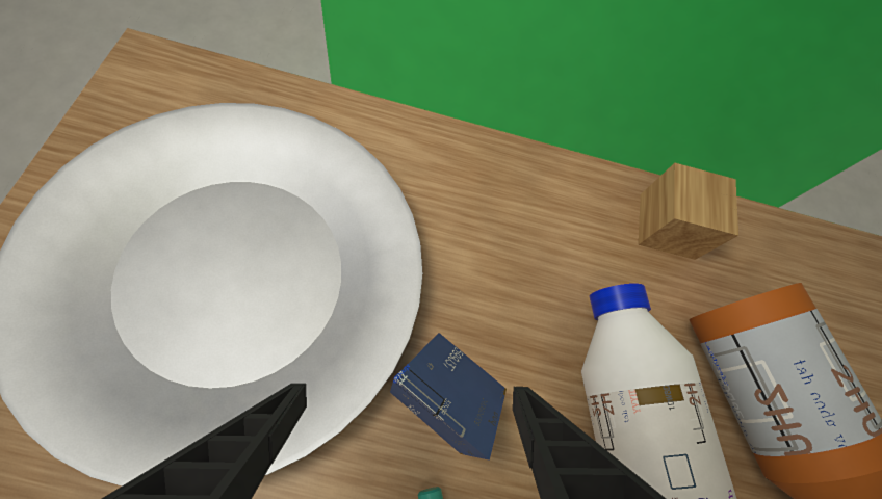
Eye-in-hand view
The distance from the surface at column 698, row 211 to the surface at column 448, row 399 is 18.8cm.
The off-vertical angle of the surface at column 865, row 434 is 88 deg.
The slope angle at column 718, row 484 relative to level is 18 deg.
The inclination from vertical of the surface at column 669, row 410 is 79 deg.
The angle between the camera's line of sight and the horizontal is 66 deg.
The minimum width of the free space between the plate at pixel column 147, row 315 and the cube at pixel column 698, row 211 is 14.8cm.
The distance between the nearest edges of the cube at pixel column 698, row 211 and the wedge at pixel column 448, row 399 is 13.3cm.
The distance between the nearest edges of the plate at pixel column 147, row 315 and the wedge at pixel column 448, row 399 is 0.4cm.
